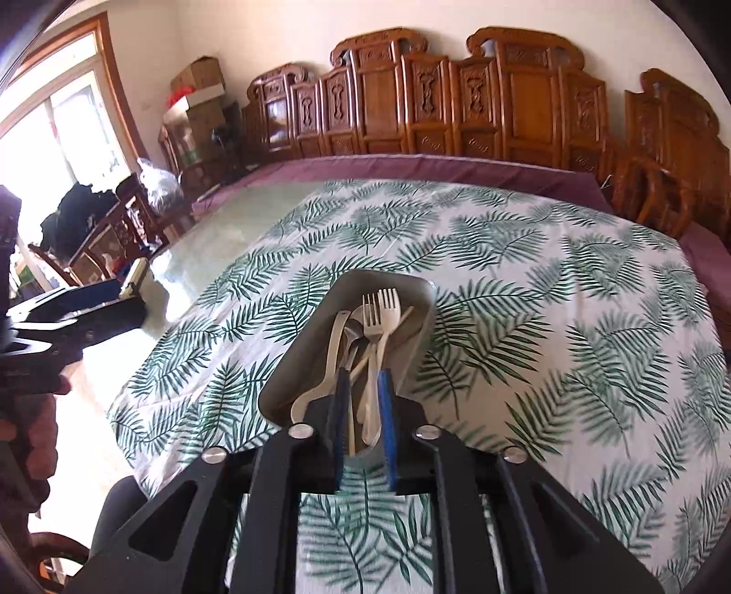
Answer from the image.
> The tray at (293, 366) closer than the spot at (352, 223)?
yes
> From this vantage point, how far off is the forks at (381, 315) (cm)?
approx. 32.0 cm
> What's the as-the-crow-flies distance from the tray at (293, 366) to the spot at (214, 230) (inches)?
approx. 24.4 in
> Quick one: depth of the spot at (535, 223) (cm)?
approx. 43.8 cm
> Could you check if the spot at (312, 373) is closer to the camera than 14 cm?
no
